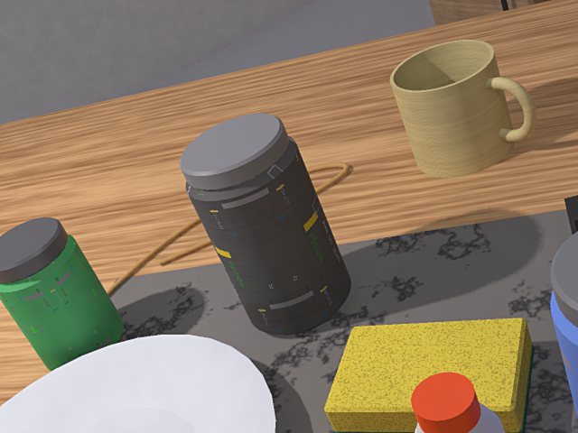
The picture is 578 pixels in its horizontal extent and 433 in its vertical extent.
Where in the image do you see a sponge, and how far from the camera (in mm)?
(423, 353), 522 mm

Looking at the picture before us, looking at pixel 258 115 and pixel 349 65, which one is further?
pixel 349 65

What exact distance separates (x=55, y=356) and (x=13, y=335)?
0.385 ft

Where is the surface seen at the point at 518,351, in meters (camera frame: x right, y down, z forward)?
(0.133, 0.078, 0.496)

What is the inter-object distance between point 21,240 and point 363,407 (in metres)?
0.305

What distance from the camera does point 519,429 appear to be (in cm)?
47.3

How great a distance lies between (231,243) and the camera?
22.84 inches

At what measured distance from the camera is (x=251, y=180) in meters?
0.556

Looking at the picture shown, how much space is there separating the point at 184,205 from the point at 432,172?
0.849ft

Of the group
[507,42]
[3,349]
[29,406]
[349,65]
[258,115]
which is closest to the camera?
[258,115]

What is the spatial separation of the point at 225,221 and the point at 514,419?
22.2 centimetres

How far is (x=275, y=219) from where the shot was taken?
1.865 feet

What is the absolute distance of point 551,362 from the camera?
0.517m

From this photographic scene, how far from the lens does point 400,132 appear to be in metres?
0.822

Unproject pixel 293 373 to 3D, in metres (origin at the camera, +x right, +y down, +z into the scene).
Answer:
(0.003, 0.109, 0.590)

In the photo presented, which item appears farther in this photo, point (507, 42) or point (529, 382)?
point (507, 42)

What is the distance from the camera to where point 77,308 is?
2.144 feet

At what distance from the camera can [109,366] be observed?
0.643 metres
